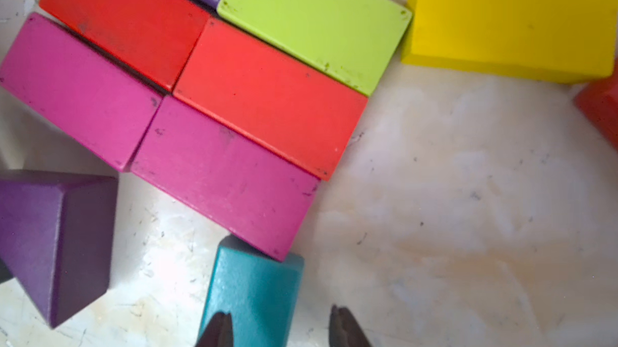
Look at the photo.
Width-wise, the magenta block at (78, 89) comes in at 0.03 m.
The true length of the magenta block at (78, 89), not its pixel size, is 0.06 m.
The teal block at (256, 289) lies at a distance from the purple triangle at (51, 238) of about 0.07 m.
